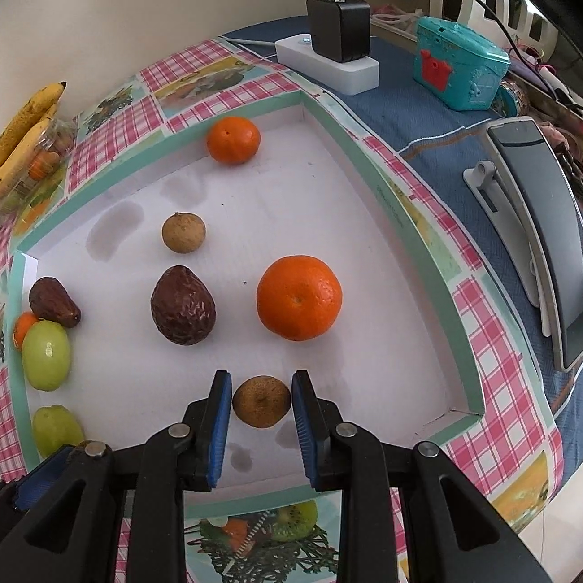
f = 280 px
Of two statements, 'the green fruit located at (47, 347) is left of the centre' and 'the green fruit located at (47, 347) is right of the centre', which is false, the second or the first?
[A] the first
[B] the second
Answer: [B]
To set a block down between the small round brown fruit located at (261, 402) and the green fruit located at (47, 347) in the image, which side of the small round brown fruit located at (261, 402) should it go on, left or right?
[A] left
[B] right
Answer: [A]
